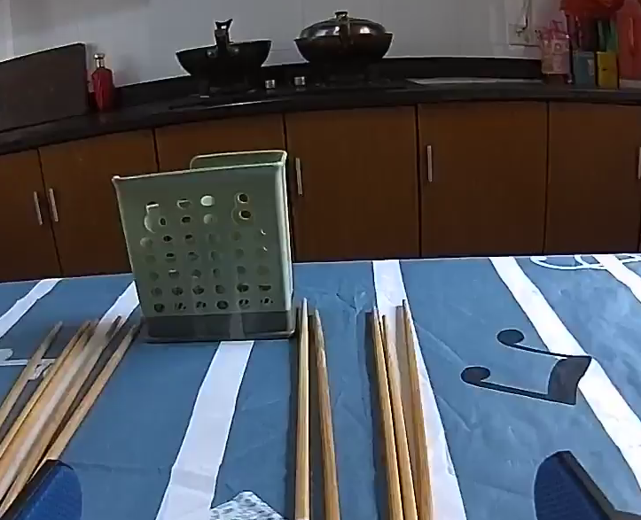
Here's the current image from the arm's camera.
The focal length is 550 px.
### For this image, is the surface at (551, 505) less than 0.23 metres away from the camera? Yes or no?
yes

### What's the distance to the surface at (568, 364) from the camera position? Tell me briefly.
0.37 metres or so.

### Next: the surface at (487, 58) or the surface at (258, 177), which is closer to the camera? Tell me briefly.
The surface at (258, 177) is closest.

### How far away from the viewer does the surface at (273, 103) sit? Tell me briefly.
It's 1.51 metres away.

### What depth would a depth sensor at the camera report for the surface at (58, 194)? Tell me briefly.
1.55 metres from the camera.

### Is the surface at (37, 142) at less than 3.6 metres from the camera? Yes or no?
yes

